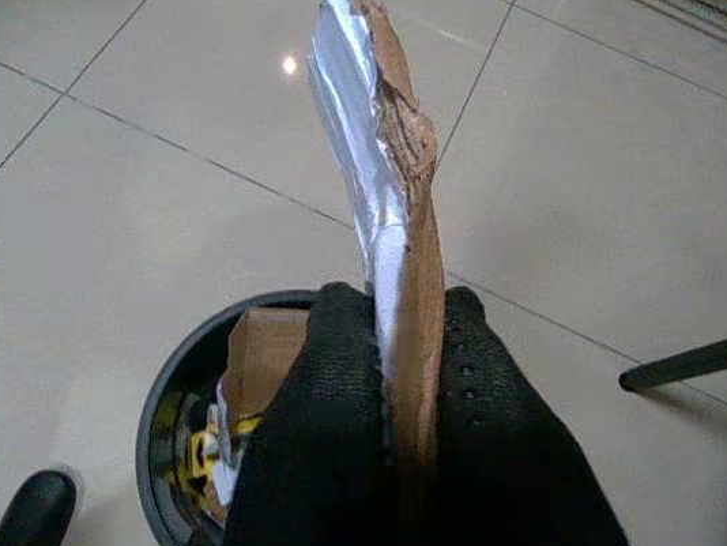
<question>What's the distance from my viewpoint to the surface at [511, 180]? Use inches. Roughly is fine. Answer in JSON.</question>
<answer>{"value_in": 33}</answer>
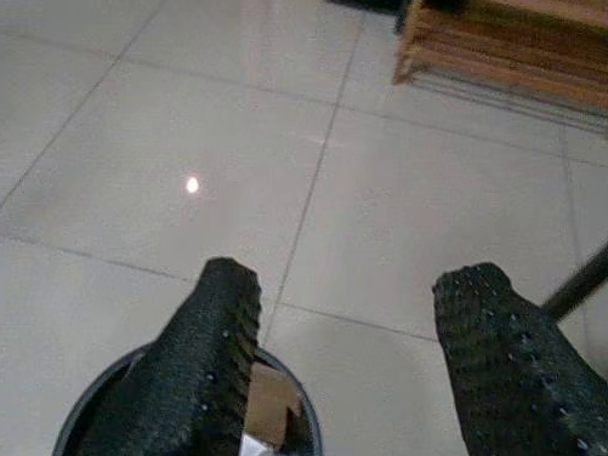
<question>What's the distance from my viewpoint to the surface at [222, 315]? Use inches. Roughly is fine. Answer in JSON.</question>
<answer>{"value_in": 3}</answer>
